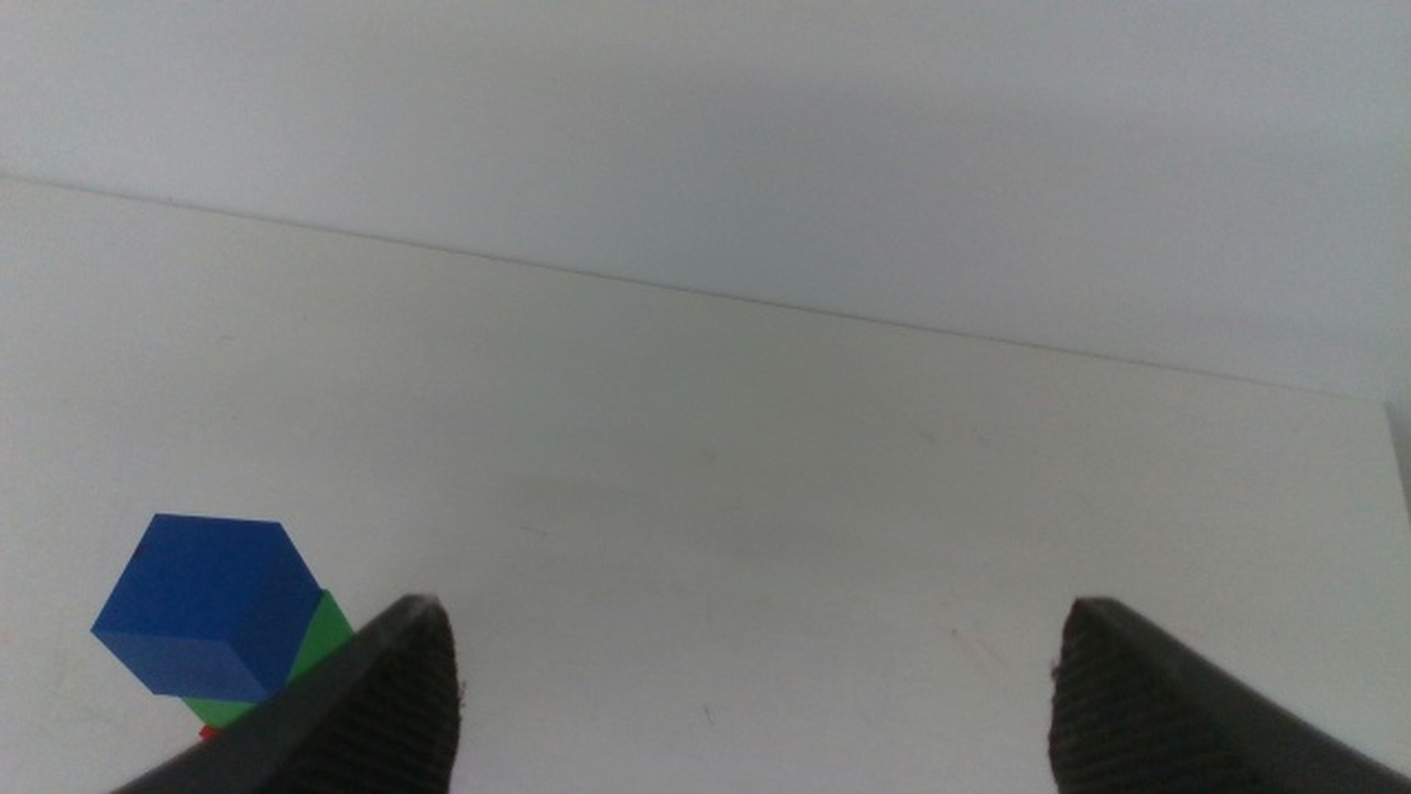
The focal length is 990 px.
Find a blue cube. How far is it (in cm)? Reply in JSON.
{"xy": [208, 609], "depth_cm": 37.1}
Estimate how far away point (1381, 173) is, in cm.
50.4
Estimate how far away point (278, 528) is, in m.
0.39
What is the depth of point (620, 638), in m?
0.51
